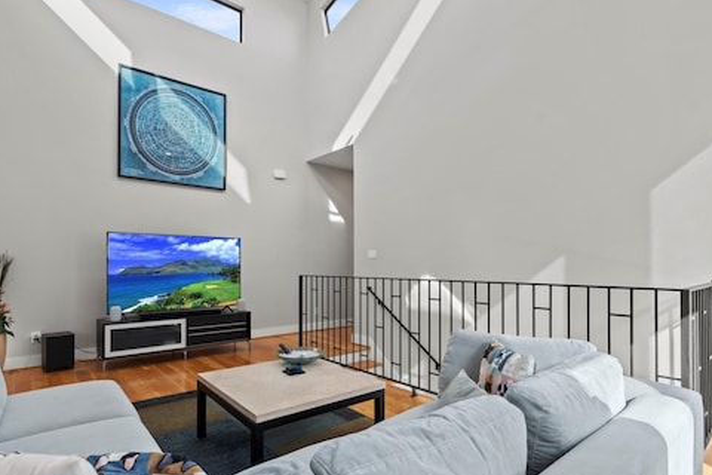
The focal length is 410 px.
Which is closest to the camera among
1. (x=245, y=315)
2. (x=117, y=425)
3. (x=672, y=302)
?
(x=117, y=425)

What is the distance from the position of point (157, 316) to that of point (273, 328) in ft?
5.81

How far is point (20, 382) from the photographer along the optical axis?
333cm

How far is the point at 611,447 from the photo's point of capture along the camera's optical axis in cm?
107

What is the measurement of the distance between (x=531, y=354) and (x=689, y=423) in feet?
1.72

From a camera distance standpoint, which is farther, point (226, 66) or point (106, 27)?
point (226, 66)

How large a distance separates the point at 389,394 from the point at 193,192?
3.45 meters

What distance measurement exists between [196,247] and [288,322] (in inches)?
73.2

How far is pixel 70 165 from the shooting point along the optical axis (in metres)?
4.18

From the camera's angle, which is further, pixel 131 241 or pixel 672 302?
pixel 131 241

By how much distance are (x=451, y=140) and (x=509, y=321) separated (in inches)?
72.5

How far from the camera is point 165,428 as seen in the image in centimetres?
256

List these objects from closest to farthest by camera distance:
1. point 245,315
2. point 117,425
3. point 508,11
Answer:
point 117,425
point 508,11
point 245,315

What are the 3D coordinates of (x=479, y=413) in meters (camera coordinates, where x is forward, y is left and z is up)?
(0.95, -0.28, -0.41)

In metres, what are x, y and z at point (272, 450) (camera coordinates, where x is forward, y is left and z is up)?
(2.31, 0.50, -1.26)

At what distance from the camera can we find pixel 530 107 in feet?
12.0

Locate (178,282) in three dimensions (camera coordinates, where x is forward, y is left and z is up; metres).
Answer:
(4.48, 2.04, -0.52)

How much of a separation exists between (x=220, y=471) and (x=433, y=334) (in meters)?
2.70

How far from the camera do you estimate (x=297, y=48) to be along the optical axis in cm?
626

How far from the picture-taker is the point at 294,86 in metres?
6.19

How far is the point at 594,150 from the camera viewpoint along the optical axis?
3270 mm

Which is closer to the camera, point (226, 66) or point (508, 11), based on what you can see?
point (508, 11)

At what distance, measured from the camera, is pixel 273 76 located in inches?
235
